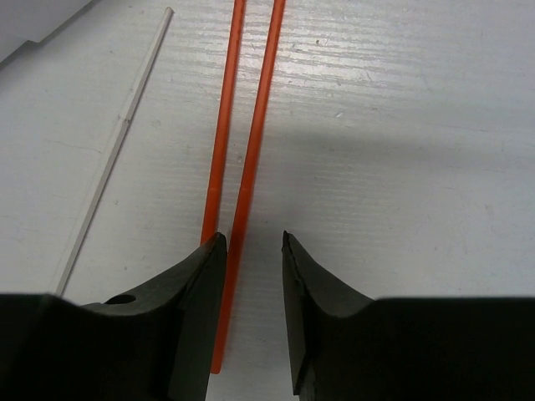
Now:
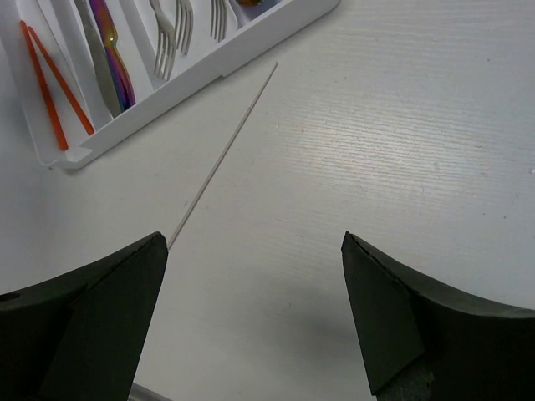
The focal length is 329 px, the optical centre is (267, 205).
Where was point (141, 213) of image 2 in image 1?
out of view
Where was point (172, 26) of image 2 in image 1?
out of view
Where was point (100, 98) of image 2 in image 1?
out of view
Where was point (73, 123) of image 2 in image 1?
out of view
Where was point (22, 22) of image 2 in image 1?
out of view
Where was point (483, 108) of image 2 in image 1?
out of view
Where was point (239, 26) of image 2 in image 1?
out of view
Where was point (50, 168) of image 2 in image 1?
out of view
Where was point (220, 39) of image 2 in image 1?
out of view
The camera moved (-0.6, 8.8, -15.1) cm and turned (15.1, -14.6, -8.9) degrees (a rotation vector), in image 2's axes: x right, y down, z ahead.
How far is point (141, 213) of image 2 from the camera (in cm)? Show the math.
Match in image 1: out of view, so can't triangulate
Depth ~ 35.5 cm
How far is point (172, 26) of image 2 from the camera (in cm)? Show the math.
Match in image 1: out of view, so can't triangulate
Depth ~ 33.8 cm
